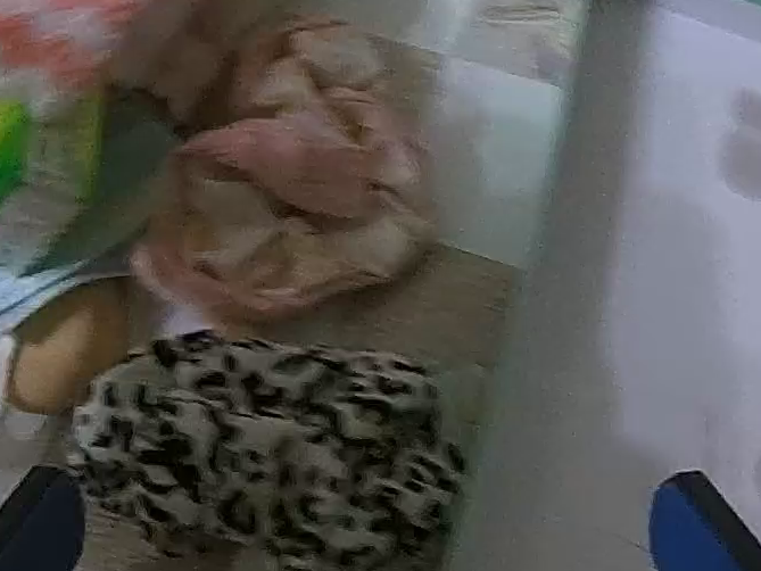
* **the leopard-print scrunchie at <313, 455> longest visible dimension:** 8.9 cm
